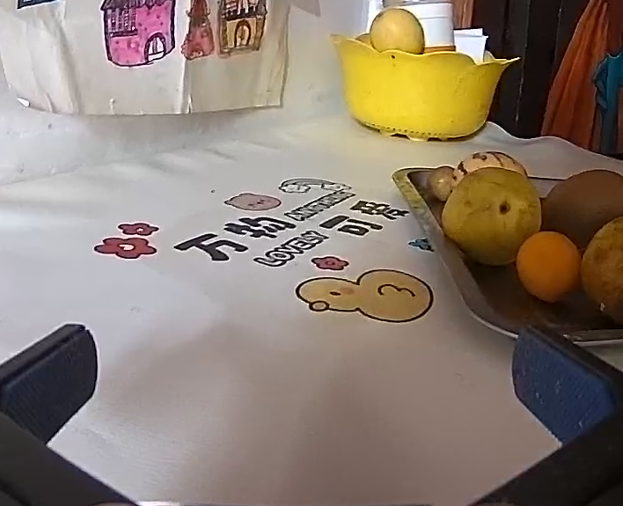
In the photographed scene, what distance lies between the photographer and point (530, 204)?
32.5cm

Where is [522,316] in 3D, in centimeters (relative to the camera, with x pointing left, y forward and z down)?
(-9.7, 29.1, 3.1)

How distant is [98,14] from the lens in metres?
0.427

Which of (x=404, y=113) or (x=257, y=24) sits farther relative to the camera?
(x=404, y=113)

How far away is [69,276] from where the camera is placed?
281mm

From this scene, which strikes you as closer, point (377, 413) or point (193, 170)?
point (377, 413)

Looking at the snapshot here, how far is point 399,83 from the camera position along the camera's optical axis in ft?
2.159

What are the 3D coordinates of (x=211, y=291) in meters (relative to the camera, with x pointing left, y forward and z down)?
(0.044, 0.288, 0.018)

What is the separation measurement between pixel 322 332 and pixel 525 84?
89.4 centimetres

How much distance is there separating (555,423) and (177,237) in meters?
0.262

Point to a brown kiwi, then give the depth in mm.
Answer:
(590, 206), 357 mm

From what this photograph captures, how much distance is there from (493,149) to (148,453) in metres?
0.617

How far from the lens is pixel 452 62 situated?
63.7 cm

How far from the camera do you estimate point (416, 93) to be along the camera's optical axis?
25.96 inches

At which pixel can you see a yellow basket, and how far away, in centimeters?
[414,87], 65.6 centimeters

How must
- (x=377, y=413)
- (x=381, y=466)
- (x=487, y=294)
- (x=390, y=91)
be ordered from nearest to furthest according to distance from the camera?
(x=381, y=466) → (x=377, y=413) → (x=487, y=294) → (x=390, y=91)

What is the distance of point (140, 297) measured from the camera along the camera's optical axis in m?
0.275

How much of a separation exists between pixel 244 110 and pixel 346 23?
0.228 metres

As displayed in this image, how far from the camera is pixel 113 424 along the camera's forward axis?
0.188 m
